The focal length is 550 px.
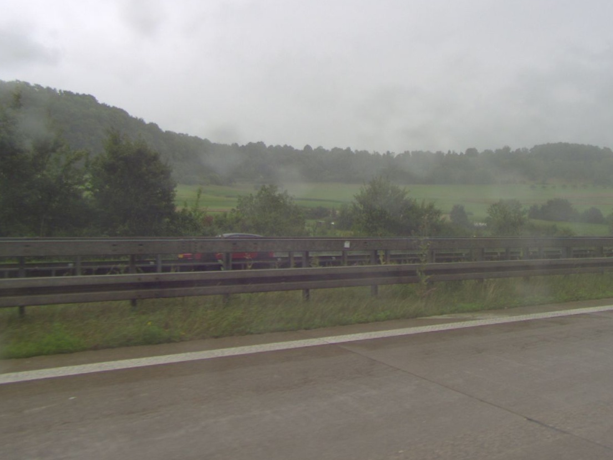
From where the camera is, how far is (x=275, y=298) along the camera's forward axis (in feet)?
26.8

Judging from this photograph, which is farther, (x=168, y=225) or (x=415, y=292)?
(x=168, y=225)

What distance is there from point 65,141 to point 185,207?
815 centimetres

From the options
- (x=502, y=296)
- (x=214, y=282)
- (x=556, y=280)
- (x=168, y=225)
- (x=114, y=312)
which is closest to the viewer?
(x=114, y=312)

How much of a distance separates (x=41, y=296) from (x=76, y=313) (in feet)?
2.17

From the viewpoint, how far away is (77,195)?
96.2 feet

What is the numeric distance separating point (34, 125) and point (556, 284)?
1052 inches

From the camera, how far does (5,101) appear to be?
28.2m

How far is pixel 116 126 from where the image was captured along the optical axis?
31.0 metres

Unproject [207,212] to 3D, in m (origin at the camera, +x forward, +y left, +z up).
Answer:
(35.32, 6.47, 1.13)

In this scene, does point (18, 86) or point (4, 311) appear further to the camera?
point (18, 86)

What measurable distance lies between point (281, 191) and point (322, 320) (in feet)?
188

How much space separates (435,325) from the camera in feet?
25.4

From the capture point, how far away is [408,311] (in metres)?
8.51

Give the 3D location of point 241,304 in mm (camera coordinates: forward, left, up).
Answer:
(7432, 888, -972)

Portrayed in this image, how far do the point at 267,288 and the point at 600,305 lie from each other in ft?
19.4

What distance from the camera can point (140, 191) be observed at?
31.1 metres

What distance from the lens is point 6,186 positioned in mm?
27639

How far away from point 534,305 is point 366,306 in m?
3.59

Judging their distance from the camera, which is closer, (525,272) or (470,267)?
(470,267)

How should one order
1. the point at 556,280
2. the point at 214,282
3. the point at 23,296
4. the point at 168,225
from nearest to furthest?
the point at 23,296 < the point at 214,282 < the point at 556,280 < the point at 168,225

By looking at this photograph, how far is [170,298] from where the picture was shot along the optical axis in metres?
7.31

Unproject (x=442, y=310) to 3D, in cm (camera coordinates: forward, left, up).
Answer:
(894, -221, -125)
